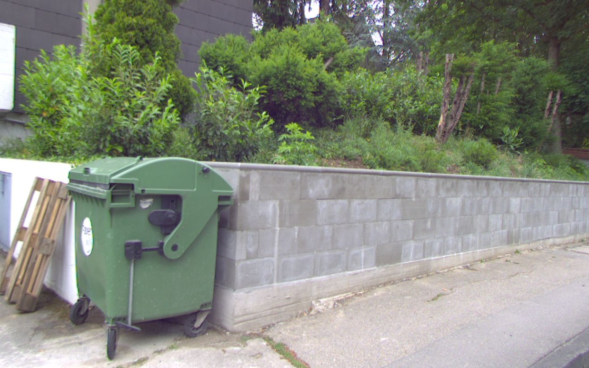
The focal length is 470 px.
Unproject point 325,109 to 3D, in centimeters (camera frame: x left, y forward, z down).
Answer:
(-65, 978, -149)

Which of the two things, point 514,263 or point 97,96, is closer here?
point 97,96

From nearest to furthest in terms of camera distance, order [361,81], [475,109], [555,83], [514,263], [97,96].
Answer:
[97,96] → [514,263] → [361,81] → [475,109] → [555,83]

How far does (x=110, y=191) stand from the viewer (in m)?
3.24

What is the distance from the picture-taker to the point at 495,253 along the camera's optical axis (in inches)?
293

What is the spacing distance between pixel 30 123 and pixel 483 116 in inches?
427

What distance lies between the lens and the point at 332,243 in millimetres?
4866

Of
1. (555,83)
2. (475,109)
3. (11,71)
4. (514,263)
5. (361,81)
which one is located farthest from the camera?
(555,83)

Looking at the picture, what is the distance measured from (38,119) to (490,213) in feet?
22.3

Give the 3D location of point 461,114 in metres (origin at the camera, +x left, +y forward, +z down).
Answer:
(-3.94, 11.39, -1.57)

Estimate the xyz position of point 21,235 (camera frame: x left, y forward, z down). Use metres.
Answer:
(2.84, 4.81, 0.52)

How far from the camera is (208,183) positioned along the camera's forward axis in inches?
145

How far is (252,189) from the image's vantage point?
4.11m

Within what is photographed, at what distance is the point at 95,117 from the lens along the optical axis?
15.7 ft

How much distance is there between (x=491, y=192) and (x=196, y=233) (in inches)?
203

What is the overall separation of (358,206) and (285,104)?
2.71m

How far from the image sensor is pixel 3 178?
6.86 m

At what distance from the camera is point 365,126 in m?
8.96

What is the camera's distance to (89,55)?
16.3 ft

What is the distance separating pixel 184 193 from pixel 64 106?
2465 mm

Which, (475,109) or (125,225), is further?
(475,109)

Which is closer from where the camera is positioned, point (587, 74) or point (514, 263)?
point (514, 263)

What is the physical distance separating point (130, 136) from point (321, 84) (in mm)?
3531
